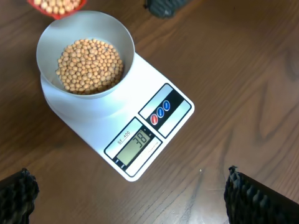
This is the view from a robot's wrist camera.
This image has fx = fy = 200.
In this picture, how far from the camera is the spot at pixel (30,130)? Round it. 11 inches.
I'm trying to tell which is farther from the camera, the spot at pixel (275,9) or the scale seen at (136,106). The spot at pixel (275,9).
how far away is the spot at pixel (217,67) from the scale seen at (136,106)
Round it. 7 inches.
